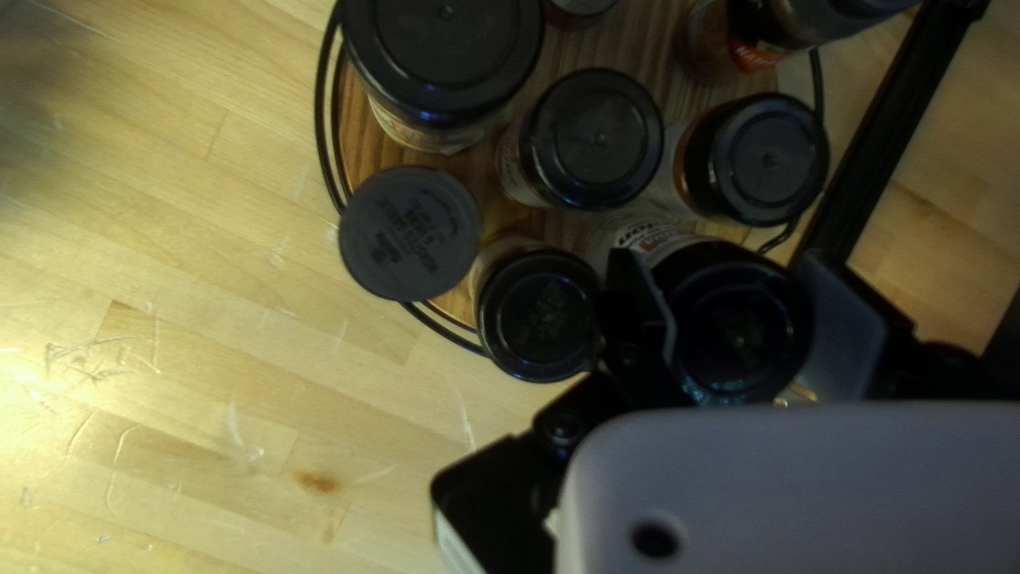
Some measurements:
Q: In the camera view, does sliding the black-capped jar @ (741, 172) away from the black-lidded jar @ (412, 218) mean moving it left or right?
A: right
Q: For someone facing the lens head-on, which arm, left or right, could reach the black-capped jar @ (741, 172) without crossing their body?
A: left
